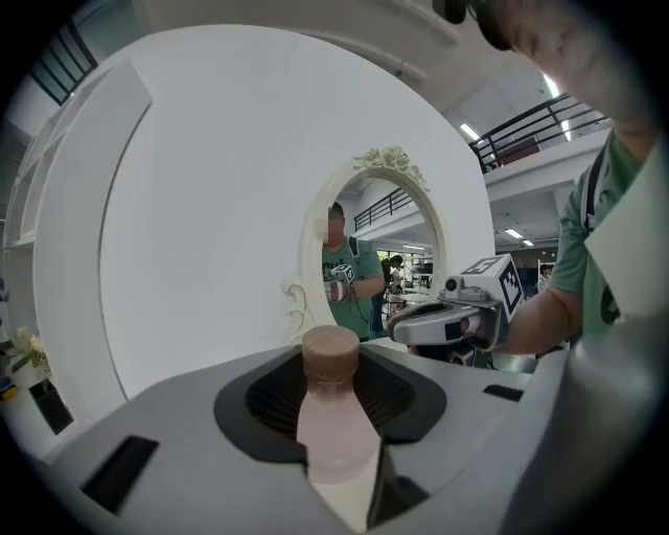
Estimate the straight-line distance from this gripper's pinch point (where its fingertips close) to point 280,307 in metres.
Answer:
0.30

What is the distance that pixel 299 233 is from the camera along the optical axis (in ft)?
1.26

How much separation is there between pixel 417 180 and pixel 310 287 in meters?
0.50

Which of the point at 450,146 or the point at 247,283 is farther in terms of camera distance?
the point at 450,146

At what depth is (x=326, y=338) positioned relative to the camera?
0.319 ft

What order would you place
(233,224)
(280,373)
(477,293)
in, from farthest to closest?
1. (233,224)
2. (477,293)
3. (280,373)

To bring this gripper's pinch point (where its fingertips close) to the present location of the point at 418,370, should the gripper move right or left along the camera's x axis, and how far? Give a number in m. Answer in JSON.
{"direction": "right", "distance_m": 0.031}

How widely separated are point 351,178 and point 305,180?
0.13m

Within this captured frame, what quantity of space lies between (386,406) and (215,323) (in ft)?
1.38

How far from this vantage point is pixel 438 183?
0.55 meters

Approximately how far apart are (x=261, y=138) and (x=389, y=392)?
0.58m

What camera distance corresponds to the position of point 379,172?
1.449 ft

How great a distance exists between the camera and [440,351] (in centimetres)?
17.8

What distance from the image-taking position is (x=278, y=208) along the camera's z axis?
0.37 meters

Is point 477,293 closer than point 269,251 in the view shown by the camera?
Yes

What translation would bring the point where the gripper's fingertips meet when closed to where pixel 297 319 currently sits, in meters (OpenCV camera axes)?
(-0.095, 0.070, 0.257)

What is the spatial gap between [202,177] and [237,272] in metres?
0.29

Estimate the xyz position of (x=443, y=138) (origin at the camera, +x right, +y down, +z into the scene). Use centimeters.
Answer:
(60.6, -71.5, 61.3)

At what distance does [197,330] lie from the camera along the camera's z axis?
0.32 metres

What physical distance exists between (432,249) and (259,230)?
596 millimetres

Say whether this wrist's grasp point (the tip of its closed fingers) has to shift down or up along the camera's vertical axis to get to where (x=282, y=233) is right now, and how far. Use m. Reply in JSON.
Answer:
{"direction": "up", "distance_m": 0.139}

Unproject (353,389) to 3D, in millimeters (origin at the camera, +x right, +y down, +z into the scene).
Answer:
(15, 87, 96)

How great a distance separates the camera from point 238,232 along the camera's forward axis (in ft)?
1.14

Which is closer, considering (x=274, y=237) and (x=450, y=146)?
(x=274, y=237)

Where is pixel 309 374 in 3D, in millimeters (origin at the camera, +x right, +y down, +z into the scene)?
(-15, 70, 92)

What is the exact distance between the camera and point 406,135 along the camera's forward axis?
0.51 m

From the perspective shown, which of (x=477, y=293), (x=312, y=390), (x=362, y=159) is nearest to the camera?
(x=312, y=390)
